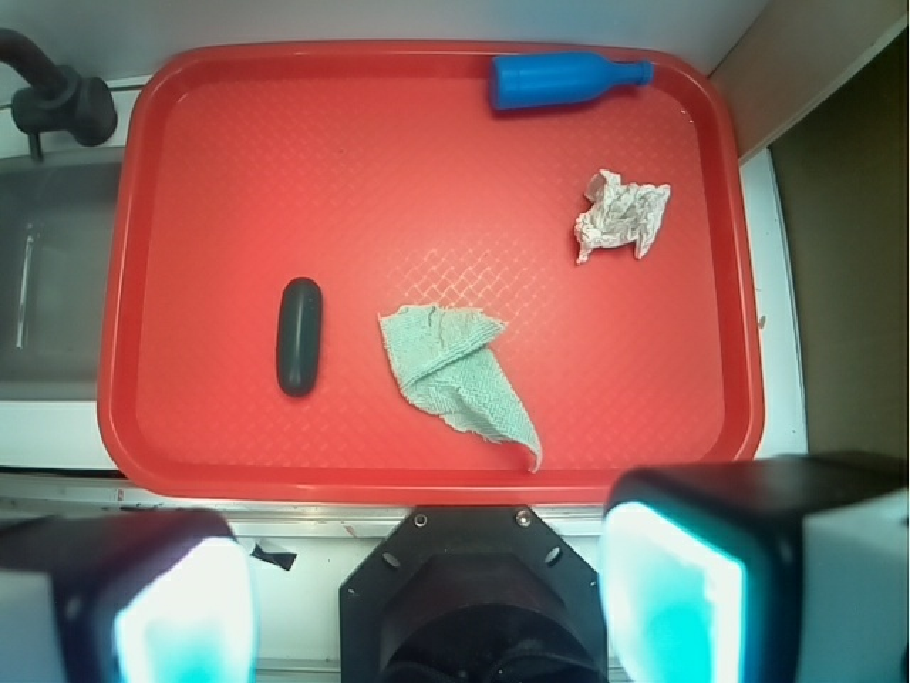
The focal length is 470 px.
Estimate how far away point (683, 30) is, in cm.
30.1
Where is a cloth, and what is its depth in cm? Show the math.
Location: (458, 373)
Edges: (413, 405), (505, 376)
Apparent size = sqrt((505 - 413)^2 + (405 - 376)^2) = 96 px
Physical size ≈ 6.0 cm
Depth = focal length * physical size / apparent size = 470 * 6.0 / 96 = 29.4 cm
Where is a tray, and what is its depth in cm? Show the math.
Location: (425, 450)
Edges: (110, 273), (750, 273)
Apparent size = 750 - 110 = 640 px
Physical size ≈ 41.5 cm
Depth = focal length * physical size / apparent size = 470 * 41.5 / 640 = 30.5 cm
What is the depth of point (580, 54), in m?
0.303
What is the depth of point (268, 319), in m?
0.302
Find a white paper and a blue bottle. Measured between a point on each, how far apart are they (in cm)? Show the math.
White paper: pixel (623, 212), depth ≈ 28.5 cm
Blue bottle: pixel (563, 81), depth ≈ 30.1 cm
Offset across the image ≈ 9.7 cm
Depth offset = 30.1 - 28.5 = 1.6 cm
Straight-line distance = sqrt(offset across the image^2 + depth offset^2) = sqrt(9.7^2 + 1.6^2) = 9.8 cm
